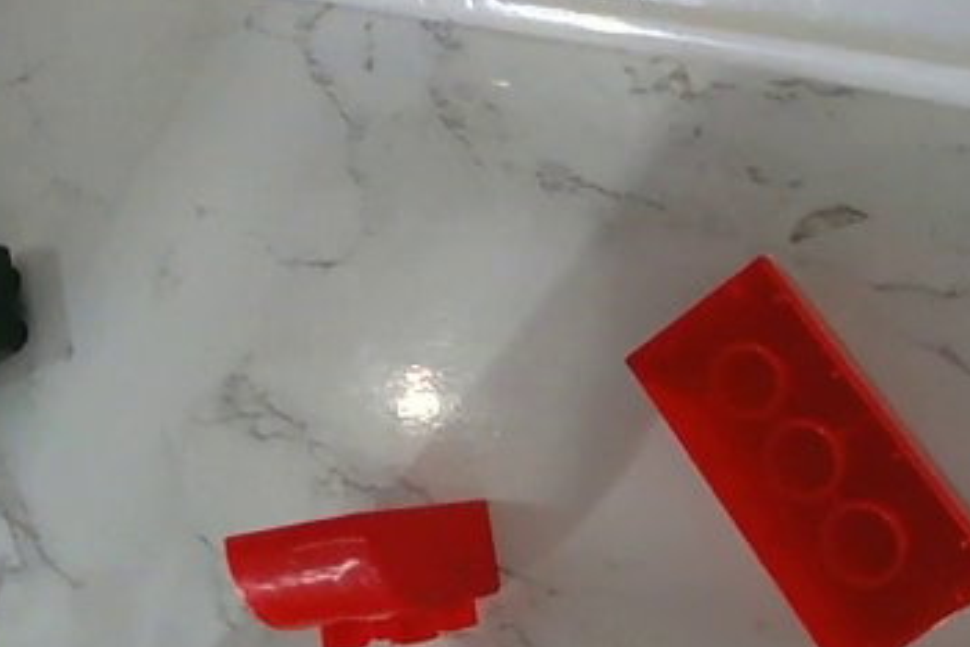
1. If the smaller red lego located at column 402, row 576 is nudged a bit to the right in the camera view, does the horizontal gap between it and the translucent red lego located at column 852, row 518 shrink?
yes
2. Which way should the wrist shift in the image, left or right, to go from hovering above the translucent red lego located at column 852, row 518 to hovering above the smaller red lego located at column 402, row 576?
left
